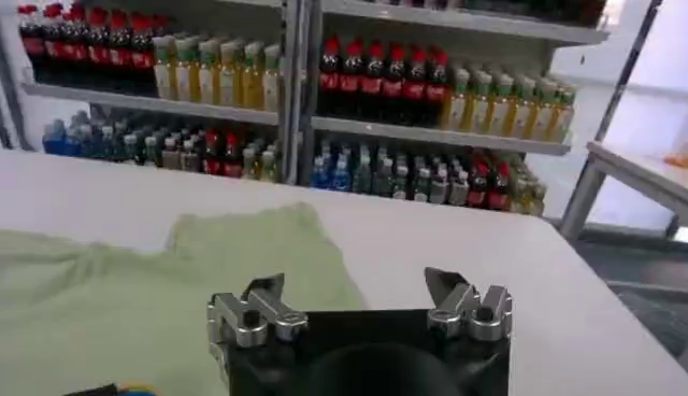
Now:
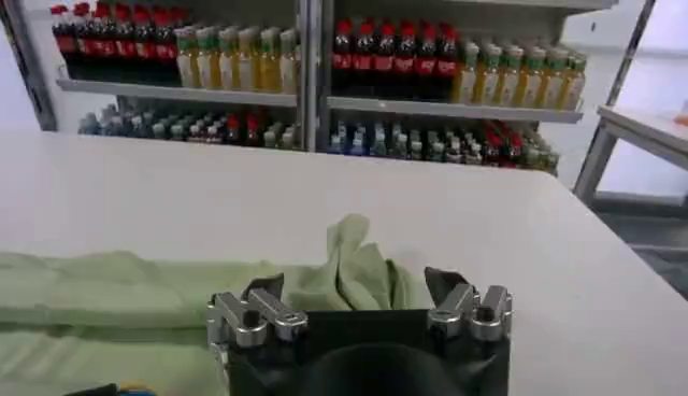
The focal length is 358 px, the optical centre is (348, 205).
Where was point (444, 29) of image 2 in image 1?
[435, 54]
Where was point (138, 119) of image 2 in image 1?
[109, 129]
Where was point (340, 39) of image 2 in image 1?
[327, 58]
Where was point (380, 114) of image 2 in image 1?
[365, 137]
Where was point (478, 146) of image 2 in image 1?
[466, 174]
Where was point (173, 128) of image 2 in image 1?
[147, 140]
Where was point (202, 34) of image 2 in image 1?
[182, 45]
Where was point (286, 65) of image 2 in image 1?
[270, 81]
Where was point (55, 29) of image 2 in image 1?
[22, 29]
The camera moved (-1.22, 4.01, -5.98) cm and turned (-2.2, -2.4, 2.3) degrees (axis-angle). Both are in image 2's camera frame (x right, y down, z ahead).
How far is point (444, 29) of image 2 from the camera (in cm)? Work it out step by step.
Match in image 1: (435, 54)
Lens distortion: small
Corrected for the turn = (435, 54) rotated by (2.2, 2.4, -2.3) degrees = (446, 32)
Parallax in y = 32 − 29 = 3 px, too small to triangulate
Estimated depth ≈ 123.4 cm
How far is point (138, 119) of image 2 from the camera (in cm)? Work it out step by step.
Match in image 1: (109, 129)
Lens distortion: small
Corrected for the turn = (109, 129) rotated by (2.2, 2.4, -2.3) degrees = (125, 126)
Parallax in x = 125 − 138 = -13 px
Pixels from centre = 125 − 348 = -223 px
Depth = (focal length × move right − pixels from centre × move ahead) ÷ parallax = (358 × (-1.22) − (-223) × (-5.98)) ÷ (-13) = (-436.76 − 1333.54) ÷ (-13) = -1770.3 ÷ (-13) = 136.2 cm
